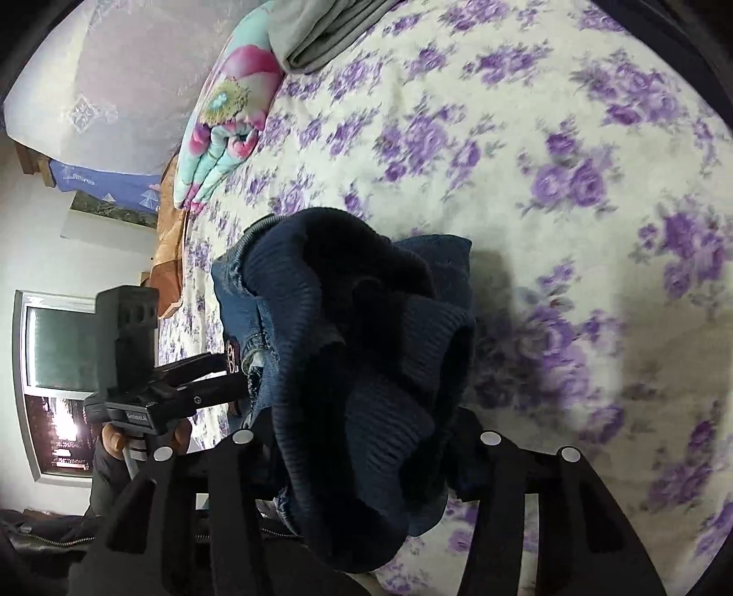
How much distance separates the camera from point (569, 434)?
93 mm

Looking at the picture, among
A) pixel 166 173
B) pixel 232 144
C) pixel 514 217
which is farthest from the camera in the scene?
pixel 166 173

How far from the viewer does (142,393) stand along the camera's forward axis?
0.139 m

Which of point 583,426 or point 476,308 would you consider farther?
point 476,308

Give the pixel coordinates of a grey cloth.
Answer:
[315,31]

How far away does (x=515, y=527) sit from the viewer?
4.1 centimetres

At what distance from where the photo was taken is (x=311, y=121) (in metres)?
0.274

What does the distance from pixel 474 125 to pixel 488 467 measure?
17.6cm

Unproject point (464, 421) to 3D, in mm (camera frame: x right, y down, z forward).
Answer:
(32, 37, 85)

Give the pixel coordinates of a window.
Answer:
(59,348)

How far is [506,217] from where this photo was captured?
0.410 ft

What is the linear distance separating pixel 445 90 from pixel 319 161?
144 mm

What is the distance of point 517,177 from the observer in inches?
4.73

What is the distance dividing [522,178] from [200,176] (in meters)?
0.593

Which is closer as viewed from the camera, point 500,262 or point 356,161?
point 500,262

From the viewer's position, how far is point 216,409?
37.9 cm

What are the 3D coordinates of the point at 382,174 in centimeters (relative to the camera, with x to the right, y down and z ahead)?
(1.1, -10.0, 19.0)

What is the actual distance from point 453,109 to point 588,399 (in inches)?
7.36

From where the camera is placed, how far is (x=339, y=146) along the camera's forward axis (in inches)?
9.12

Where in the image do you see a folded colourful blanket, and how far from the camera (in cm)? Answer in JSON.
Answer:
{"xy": [229, 123], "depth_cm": 32.3}
